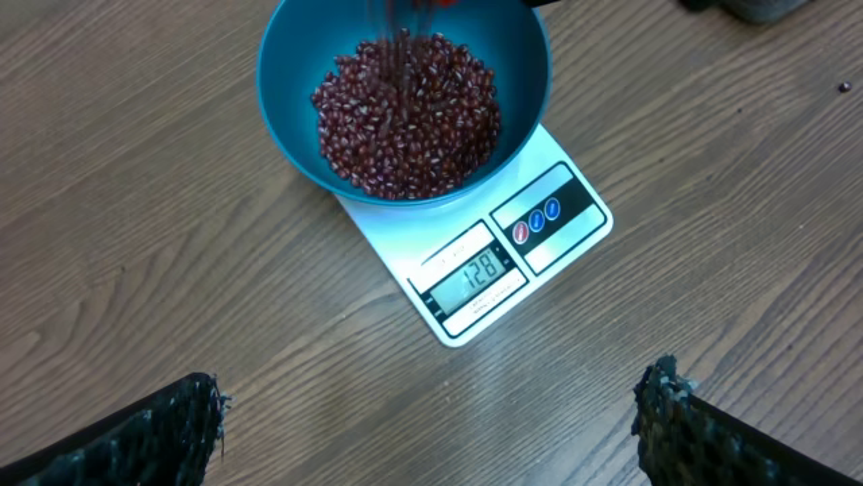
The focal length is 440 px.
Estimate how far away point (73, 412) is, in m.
0.312
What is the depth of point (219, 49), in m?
0.371
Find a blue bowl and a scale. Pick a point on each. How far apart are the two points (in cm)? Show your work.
Blue bowl: pixel (316, 31), depth ≈ 28.3 cm
Scale: pixel (472, 250), depth ≈ 30.7 cm
Offset in the image plane ≈ 17.6 cm
Depth offset = 30.7 - 28.3 = 2.4 cm
Total distance = sqrt(offset in the image plane^2 + depth offset^2) = sqrt(17.6^2 + 2.4^2) = 17.8 cm
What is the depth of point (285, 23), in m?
0.258
